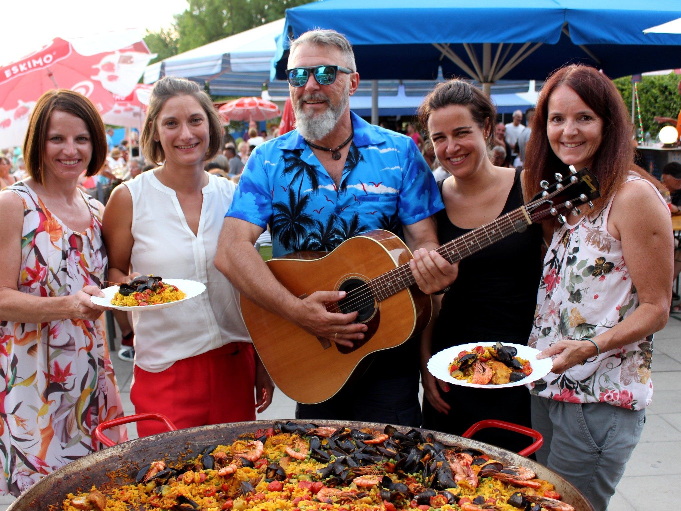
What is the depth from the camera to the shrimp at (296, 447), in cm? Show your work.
Opposite edges: (288, 444), (305, 458)
Actual size parallel to the image plane ≈ 7.9 cm
Size in pixels = √((305 - 288)² + (458 - 444)²) = 22 px
Focal length ≈ 570 px
Distance from the camera = focal length · actual size / size in pixels = 570 · 7.9 / 22 = 204.7 cm
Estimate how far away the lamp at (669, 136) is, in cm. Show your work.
Opposite edges: (668, 125), (668, 147)
Actual size parallel to the image plane ≈ 31.5 cm
Size in pixels = 147 - 125 = 22 px
Distance from the camera = focal length · actual size / size in pixels = 570 · 31.5 / 22 = 816.1 cm
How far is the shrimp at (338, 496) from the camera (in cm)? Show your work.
Opposite edges: (318, 491), (365, 495)
Actual size parallel to the image plane ≈ 14.4 cm
Size in pixels = √((365 - 318)² + (495 - 491)²) = 47 px
Distance from the camera = focal length · actual size / size in pixels = 570 · 14.4 / 47 = 174.6 cm
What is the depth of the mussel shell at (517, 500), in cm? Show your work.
Opposite edges: (507, 501), (527, 501)
Actual size parallel to the image plane ≈ 5.8 cm
Size in pixels = 527 - 507 = 20 px
Distance from the camera = focal length · actual size / size in pixels = 570 · 5.8 / 20 = 165.3 cm
